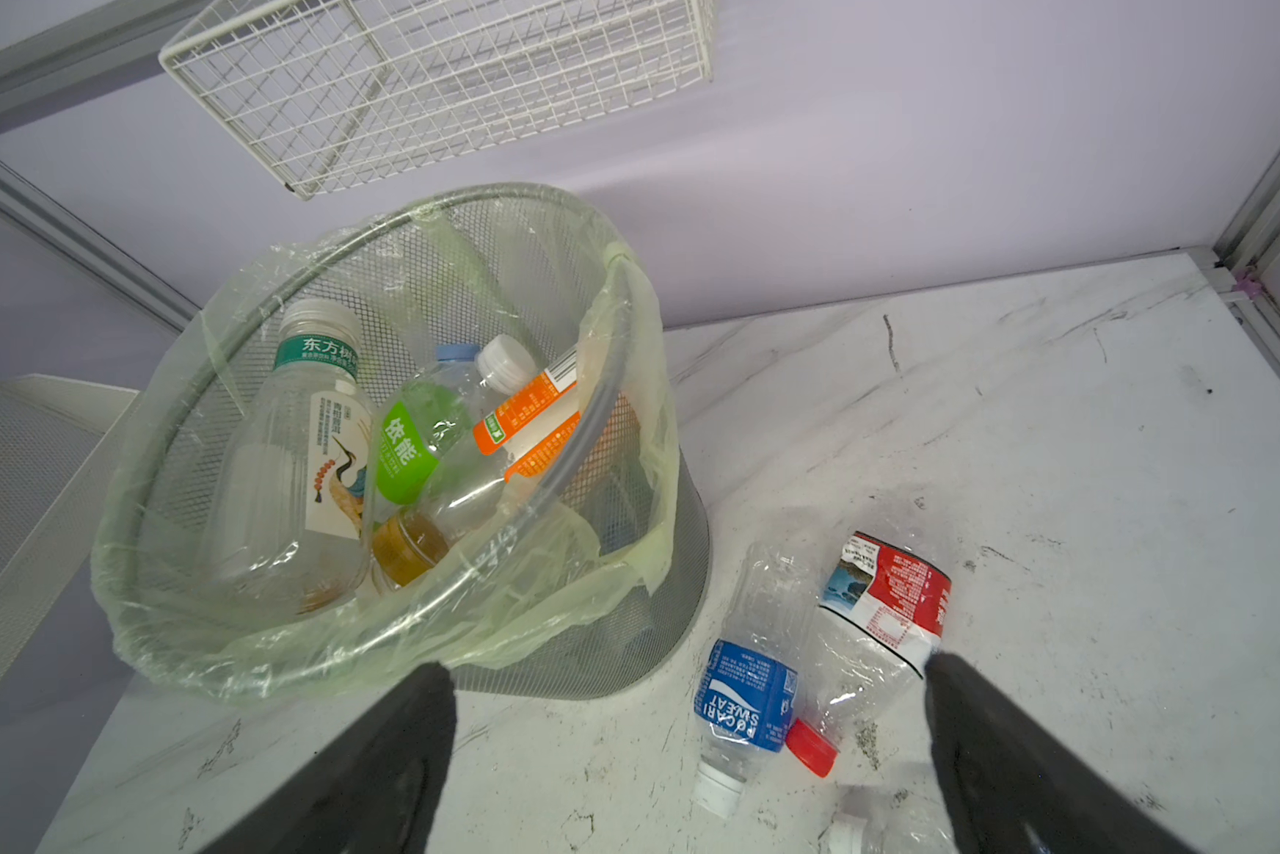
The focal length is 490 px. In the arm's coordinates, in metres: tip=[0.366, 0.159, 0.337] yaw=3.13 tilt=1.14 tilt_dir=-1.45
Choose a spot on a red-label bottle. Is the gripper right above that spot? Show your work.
Red-label bottle: at (886, 598)
Where the gripper would land: (814, 772)
Gap right in the image ≈ 0.066 m
Gap up in the image ≈ 0.094 m
Image right, in the arm's axes = (cos(yaw), sin(yaw)) = (cos(3.13), sin(3.13)) = (-1.000, 0.012)
Image up, in the arm's axes = (-sin(yaw), cos(yaw)) = (-0.012, -1.000)
Move = gap right * image right + gap up * image up = 0.066 * (-1.000, 0.012) + 0.094 * (-0.012, -1.000) = (-0.067, -0.093) m
New position = tip + move = (0.366, 0.159) + (-0.067, -0.093) = (0.299, 0.066) m
Distance to move = sqrt((-0.067)^2 + (-0.093)^2) = 0.115 m
Lined up (within 0.02 m)? 0.115 >= 0.02, so no
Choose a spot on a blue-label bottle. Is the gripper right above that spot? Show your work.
Blue-label bottle: at (743, 699)
Where the gripper would land: (814, 772)
Gap right in the image ≈ -0.036 m
Gap up in the image ≈ 0.035 m
Image right, in the arm's axes = (cos(yaw), sin(yaw)) = (cos(3.13), sin(3.13)) = (-1.000, 0.012)
Image up, in the arm's axes = (-sin(yaw), cos(yaw)) = (-0.012, -1.000)
Move = gap right * image right + gap up * image up = -0.036 * (-1.000, 0.012) + 0.035 * (-0.012, -1.000) = (0.036, -0.035) m
New position = tip + move = (0.366, 0.159) + (0.036, -0.035) = (0.402, 0.124) m
Distance to move = sqrt(0.036^2 + (-0.035)^2) = 0.050 m
Lined up (within 0.02 m)? 0.050 >= 0.02, so no
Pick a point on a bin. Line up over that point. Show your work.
Bin: at (643, 637)
Where the gripper would land: (814, 772)
Gap right in the image ≈ -0.099 m
Gap up in the image ≈ 0.069 m
Image right, in the arm's axes = (cos(yaw), sin(yaw)) = (cos(3.13), sin(3.13)) = (-1.000, 0.012)
Image up, in the arm's axes = (-sin(yaw), cos(yaw)) = (-0.012, -1.000)
Move = gap right * image right + gap up * image up = -0.099 * (-1.000, 0.012) + 0.069 * (-0.012, -1.000) = (0.098, -0.070) m
New position = tip + move = (0.366, 0.159) + (0.098, -0.070) = (0.464, 0.089) m
Distance to move = sqrt(0.098^2 + (-0.070)^2) = 0.120 m
Lined up to begin with (within 0.02 m)? 0.120 >= 0.02, so no
